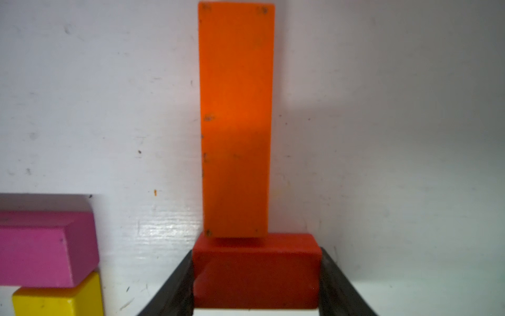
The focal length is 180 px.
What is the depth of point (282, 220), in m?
0.089
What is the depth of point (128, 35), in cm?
7.1
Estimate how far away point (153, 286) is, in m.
0.093
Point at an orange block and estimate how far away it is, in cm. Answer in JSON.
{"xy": [236, 120], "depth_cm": 6.6}
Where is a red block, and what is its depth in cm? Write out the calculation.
Pixel: (256, 281)
Edges: (193, 271), (319, 271)
Span in pixels = 319 − 193 = 126 px
Real span ≈ 5.3 cm
Distance from the camera = focal length × real span ÷ span in pixels = 180 × 5.3 ÷ 126 = 7.6 cm
